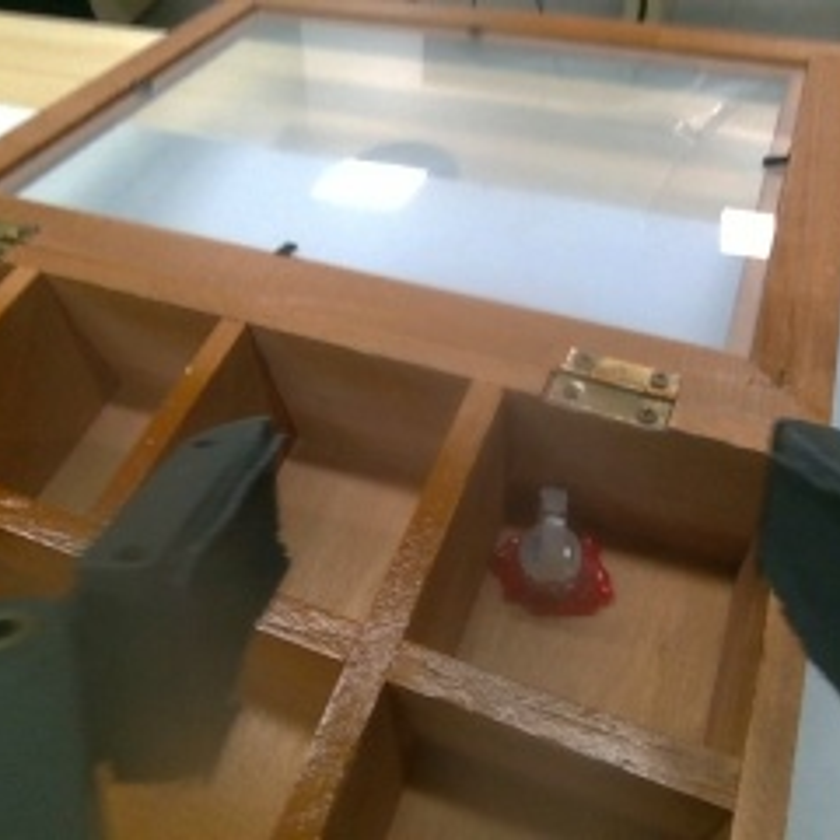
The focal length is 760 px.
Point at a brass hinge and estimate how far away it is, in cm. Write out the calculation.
Location: (617, 390)
Endpoints: (553, 373), (672, 403)
Apparent span = √((672 - 553)² + (403 - 373)²) = 123 px
Actual span ≈ 2.5 cm
Distance = focal length × actual span / apparent span = 760 × 2.5 / 123 = 15.4 cm
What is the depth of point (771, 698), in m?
0.119
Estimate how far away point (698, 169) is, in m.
0.231
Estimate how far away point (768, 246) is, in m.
0.201
